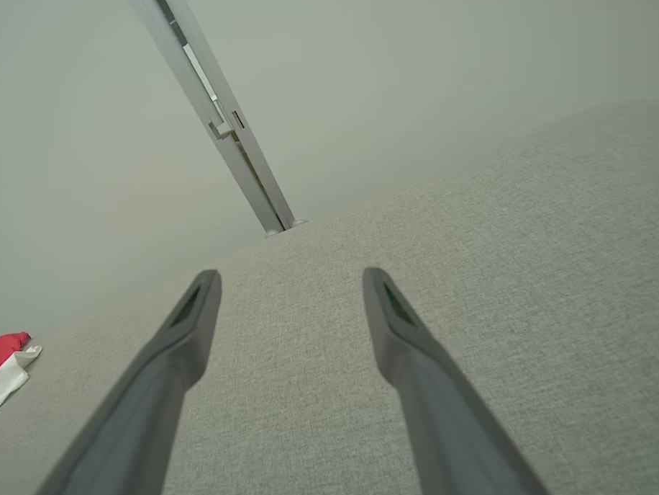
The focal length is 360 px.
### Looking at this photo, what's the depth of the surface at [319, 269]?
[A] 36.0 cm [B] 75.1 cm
[A]

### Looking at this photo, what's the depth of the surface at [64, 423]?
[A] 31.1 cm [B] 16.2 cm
[A]

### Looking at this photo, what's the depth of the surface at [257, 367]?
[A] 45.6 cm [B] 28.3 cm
[B]

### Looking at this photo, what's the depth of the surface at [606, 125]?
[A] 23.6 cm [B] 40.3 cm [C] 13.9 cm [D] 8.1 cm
[B]

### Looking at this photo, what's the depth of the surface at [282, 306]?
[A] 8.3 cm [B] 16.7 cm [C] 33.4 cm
[C]

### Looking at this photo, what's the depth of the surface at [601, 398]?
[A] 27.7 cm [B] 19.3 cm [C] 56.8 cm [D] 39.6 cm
[B]

